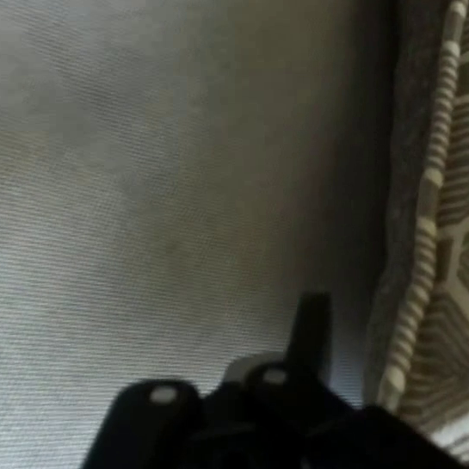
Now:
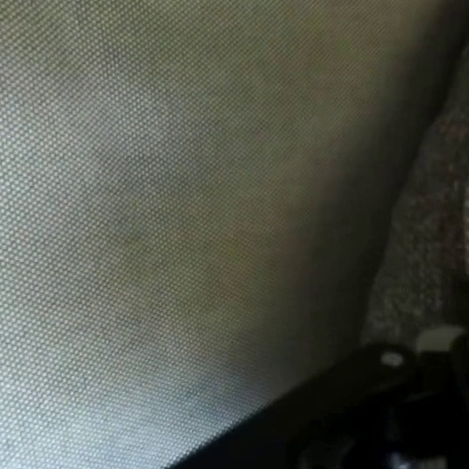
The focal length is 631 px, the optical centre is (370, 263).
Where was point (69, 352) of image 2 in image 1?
[154, 357]
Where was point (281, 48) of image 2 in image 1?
[235, 47]
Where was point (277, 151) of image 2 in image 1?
[263, 137]
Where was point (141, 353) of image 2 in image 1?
[212, 342]
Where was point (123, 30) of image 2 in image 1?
[100, 73]
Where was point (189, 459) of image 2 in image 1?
on the gripper
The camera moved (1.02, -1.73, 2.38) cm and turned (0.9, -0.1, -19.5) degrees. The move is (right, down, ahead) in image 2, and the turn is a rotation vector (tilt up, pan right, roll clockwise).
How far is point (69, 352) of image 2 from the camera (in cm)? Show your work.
In image 1: (154, 357)
Lens distortion: small
Without the rotation = (154, 357) rotated by (-0.9, 0.1, 19.5) degrees = (134, 289)
Shift in x = 134 - 69 = 65 px
Pixels from centre = 134 - 370 = -236 px
Depth = (focal length · move right - pixels from centre · move ahead) / shift = (631 · 1.02 - (-236) · 2.38) / 65 = (643.62 - (-561.68)) / 65 = 1205.3 / 65 = 18.5 cm
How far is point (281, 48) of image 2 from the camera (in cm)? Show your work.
In image 1: (235, 47)
Lens distortion: small
Without the rotation = (235, 47) rotated by (-0.9, 0.1, 19.5) degrees = (315, 26)
Shift in x = 315 - 281 = 34 px
Pixels from centre = 315 - 370 = -55 px
Depth = (focal length · move right - pixels from centre · move ahead) / shift = (631 · 1.02 - (-55) · 2.38) / 34 = (643.62 - (-130.9)) / 34 = 774.52 / 34 = 22.8 cm
